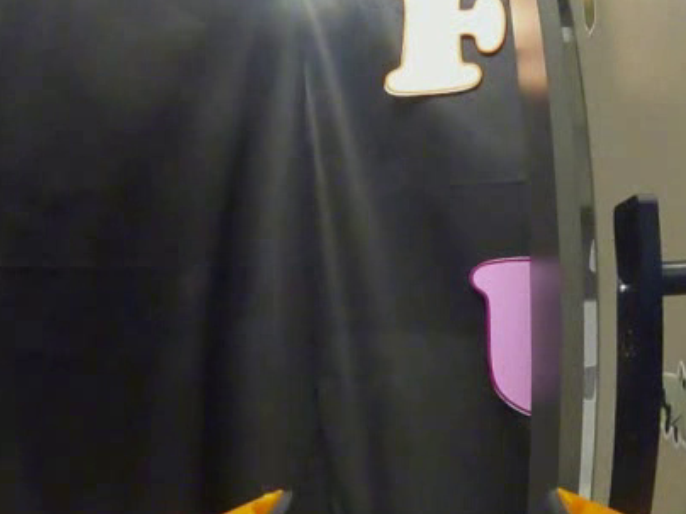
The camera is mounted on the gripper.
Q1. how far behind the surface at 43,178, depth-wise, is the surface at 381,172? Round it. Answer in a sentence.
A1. The additional distance from the camera to the surface at 381,172, beyond the surface at 43,178, is 0.45 metres.

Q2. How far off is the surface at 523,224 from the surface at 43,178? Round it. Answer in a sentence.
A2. The distance from the surface at 43,178 to the surface at 523,224 is 0.65 metres.

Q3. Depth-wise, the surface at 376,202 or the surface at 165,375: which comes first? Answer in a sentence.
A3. Comparing how far the surface at 376,202 and the surface at 165,375 are from the camera, the nearer is the surface at 165,375.

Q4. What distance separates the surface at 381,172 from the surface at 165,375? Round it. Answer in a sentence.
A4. The surface at 165,375 lies at a distance from the surface at 381,172 of about 0.50 metres.

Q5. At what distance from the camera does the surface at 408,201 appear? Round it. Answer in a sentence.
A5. From the lens, the surface at 408,201 is about 0.87 metres away.

